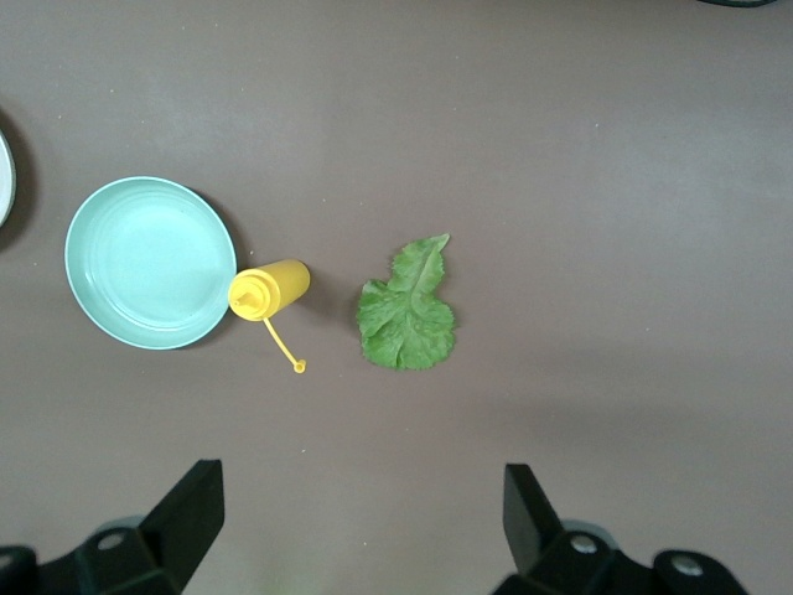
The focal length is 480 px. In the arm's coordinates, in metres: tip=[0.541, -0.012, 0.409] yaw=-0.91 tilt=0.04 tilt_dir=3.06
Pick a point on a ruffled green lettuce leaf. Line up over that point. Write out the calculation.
Ruffled green lettuce leaf: at (408, 309)
Spot straight below the gripper: (397, 300)
Gap right in the image ≈ 0.013 m
Gap up in the image ≈ -0.010 m
Image right, in the arm's axes = (cos(yaw), sin(yaw)) = (cos(-0.91), sin(-0.91)) = (0.614, -0.790)
Image up, in the arm's axes = (-sin(yaw), cos(yaw)) = (0.790, 0.614)
Move = gap right · image right + gap up · image up = 0.013 · (0.614, -0.790) + (-0.010) · (0.790, 0.614) = (0.000, -0.016) m
New position = tip + move = (0.541, -0.012) + (0.000, -0.016) = (0.541, -0.028) m
Length of the move = √(0.000² + (-0.016)²) = 0.016 m
Lined up before moving (within 0.02 m)? 0.016 < 0.02, so yes
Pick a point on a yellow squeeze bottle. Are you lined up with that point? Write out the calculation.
Yellow squeeze bottle: at (271, 290)
Spot straight below the gripper: (397, 300)
Gap right in the image ≈ -0.106 m
Gap up in the image ≈ 0.031 m
Image right, in the arm's axes = (cos(yaw), sin(yaw)) = (cos(-0.91), sin(-0.91)) = (0.614, -0.790)
Image up, in the arm's axes = (-sin(yaw), cos(yaw)) = (0.790, 0.614)
Move = gap right · image right + gap up · image up = -0.106 · (0.614, -0.790) + 0.031 · (0.790, 0.614) = (-0.041, 0.103) m
New position = tip + move = (0.541, -0.012) + (-0.041, 0.103) = (0.500, 0.091) m
Length of the move = √((-0.041)² + 0.103²) = 0.111 m
Lined up (within 0.02 m)? 0.111 ≥ 0.02, so no
